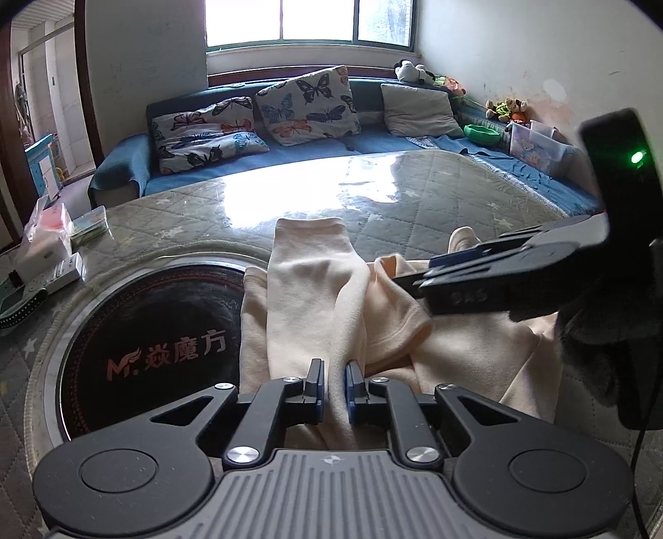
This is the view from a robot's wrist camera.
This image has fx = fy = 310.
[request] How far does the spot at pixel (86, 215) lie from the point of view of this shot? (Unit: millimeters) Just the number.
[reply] 356
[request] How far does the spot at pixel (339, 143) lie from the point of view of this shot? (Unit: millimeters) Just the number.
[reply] 1623
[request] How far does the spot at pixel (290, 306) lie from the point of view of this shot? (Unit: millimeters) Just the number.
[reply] 241
